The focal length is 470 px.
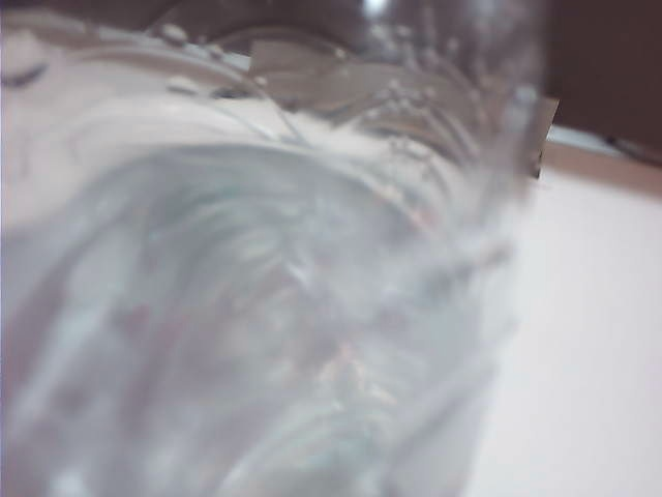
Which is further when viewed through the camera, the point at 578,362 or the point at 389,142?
the point at 389,142

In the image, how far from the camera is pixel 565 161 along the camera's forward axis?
48.9 centimetres

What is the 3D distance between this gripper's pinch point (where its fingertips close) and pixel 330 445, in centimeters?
9.3

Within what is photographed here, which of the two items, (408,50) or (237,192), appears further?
(408,50)

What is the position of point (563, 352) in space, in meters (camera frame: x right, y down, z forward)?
(0.116, 0.054, 0.242)

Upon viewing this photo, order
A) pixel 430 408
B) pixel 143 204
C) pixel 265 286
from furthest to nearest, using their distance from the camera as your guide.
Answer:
pixel 143 204
pixel 265 286
pixel 430 408

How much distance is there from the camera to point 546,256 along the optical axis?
0.322m

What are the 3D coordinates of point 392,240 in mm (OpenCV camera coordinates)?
(37, -4, 313)

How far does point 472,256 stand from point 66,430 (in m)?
0.242

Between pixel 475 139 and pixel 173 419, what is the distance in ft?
1.288

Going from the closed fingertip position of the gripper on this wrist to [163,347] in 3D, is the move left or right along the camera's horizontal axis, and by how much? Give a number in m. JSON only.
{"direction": "left", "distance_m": 0.068}

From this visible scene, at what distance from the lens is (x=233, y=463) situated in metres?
0.170

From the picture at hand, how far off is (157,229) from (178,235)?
14 millimetres

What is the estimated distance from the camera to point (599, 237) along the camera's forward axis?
355 millimetres

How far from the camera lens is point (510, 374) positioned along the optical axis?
22.4 centimetres

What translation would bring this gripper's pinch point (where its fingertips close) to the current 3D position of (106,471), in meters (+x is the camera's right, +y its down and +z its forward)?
(-0.072, 0.042, 0.070)

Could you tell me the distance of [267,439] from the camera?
179 mm

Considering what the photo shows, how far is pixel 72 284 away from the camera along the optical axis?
0.236 metres

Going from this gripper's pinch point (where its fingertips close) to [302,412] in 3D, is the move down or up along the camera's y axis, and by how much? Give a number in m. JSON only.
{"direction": "down", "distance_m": 0.030}

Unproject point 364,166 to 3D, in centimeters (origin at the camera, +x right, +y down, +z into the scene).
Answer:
(2.4, -6.9, 40.0)

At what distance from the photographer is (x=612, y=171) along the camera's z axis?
0.482 meters

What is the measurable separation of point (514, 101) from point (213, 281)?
15.18 inches

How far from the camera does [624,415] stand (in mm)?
212

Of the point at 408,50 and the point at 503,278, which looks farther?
the point at 408,50

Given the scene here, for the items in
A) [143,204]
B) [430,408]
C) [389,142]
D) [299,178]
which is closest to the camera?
[430,408]

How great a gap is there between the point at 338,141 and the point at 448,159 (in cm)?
10.2

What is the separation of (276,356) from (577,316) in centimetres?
17.4
